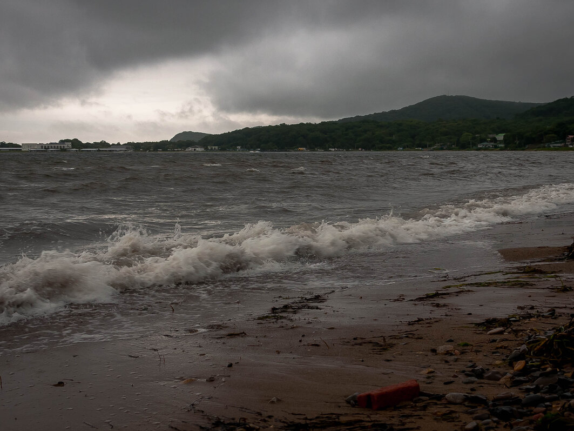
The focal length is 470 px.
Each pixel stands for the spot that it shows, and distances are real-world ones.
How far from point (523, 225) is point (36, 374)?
11404mm

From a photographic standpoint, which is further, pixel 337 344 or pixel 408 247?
pixel 408 247

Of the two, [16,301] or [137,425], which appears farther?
[16,301]

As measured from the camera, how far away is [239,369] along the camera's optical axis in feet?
11.5

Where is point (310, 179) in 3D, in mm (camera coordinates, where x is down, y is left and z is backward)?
(-2028, -1350, -26567)

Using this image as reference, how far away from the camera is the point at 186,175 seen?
87.5 feet

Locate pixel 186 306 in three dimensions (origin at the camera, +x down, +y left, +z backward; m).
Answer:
(1.08, 1.19, -5.51)

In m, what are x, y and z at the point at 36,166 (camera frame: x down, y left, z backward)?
(-3.53, 18.19, -33.60)

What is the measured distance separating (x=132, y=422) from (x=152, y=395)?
13.8 inches

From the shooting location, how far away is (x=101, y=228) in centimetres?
1121

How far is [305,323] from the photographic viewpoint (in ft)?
15.4

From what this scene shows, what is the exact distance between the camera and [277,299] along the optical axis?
19.0ft

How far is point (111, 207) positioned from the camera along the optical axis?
15.2 metres

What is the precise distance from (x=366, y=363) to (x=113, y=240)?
768 cm

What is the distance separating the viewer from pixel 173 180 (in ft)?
78.1

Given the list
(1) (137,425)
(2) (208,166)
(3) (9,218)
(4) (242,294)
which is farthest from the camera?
(2) (208,166)

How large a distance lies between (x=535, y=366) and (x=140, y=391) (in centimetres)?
266

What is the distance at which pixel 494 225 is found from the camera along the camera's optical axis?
12.1m

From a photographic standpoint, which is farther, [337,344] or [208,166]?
[208,166]

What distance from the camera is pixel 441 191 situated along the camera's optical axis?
72.1 ft

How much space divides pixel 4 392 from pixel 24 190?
58.9 ft

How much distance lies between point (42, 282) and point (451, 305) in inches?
193

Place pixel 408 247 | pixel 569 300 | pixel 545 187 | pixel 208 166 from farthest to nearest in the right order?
1. pixel 208 166
2. pixel 545 187
3. pixel 408 247
4. pixel 569 300
